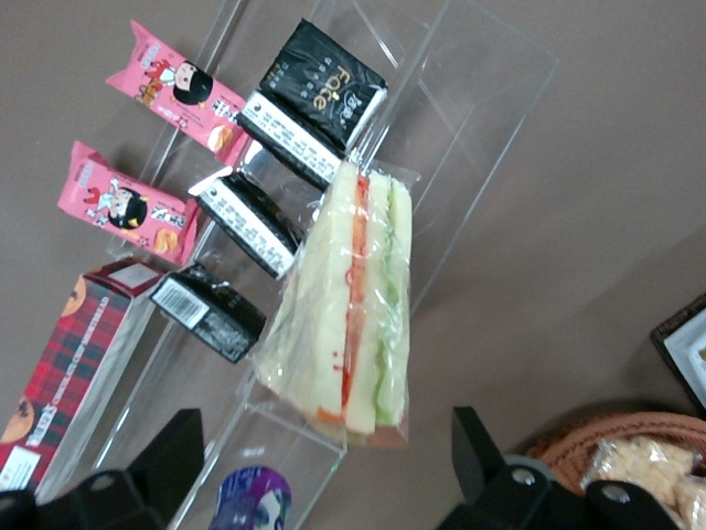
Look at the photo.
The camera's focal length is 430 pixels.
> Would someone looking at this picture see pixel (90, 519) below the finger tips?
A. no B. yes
B
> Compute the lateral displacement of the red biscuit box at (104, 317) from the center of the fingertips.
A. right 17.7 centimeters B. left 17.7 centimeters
B
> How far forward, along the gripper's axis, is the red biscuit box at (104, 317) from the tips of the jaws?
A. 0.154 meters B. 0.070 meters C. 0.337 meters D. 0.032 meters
A
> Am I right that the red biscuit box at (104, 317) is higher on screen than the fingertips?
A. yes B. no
A
